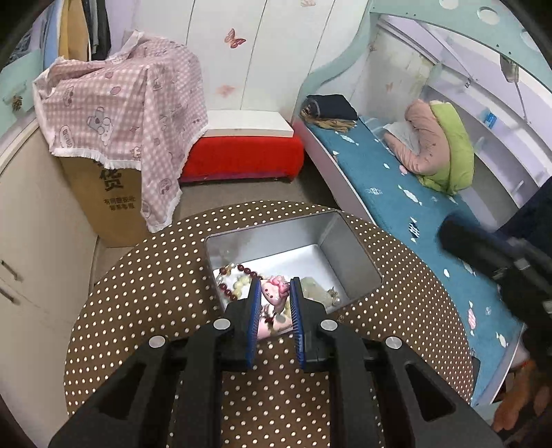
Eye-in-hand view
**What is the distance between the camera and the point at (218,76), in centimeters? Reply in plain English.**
The depth of the point at (218,76) is 102.4 cm.

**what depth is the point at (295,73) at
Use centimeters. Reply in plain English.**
The point at (295,73) is at a depth of 113.1 cm.

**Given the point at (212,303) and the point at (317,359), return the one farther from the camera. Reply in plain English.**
Seen from the camera, of the point at (212,303) and the point at (317,359) the further one is the point at (212,303).

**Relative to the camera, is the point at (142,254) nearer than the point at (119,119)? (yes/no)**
Yes

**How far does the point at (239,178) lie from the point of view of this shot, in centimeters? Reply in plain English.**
Looking through the camera, the point at (239,178) is about 131.5 cm away.

